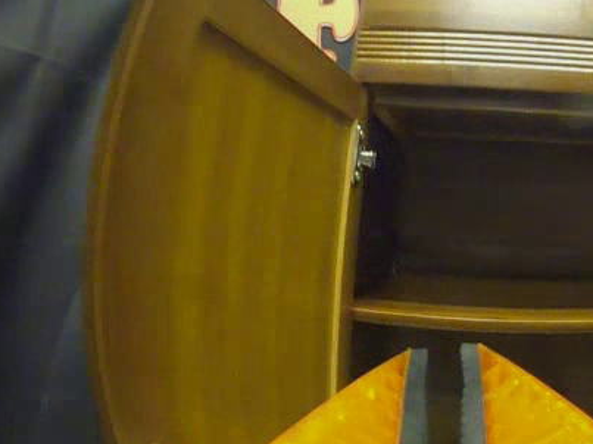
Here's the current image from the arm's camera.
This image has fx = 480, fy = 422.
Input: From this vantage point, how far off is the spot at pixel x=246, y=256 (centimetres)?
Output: 27.7 centimetres.
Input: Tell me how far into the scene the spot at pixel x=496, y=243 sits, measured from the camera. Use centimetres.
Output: 68.2 centimetres.
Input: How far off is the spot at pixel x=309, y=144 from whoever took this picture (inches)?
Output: 13.0 inches.
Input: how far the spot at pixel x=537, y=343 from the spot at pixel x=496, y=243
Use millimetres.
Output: 218 millimetres.
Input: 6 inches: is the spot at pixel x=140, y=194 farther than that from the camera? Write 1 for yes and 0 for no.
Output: 1
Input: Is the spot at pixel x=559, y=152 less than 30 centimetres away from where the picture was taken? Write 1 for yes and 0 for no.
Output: 0
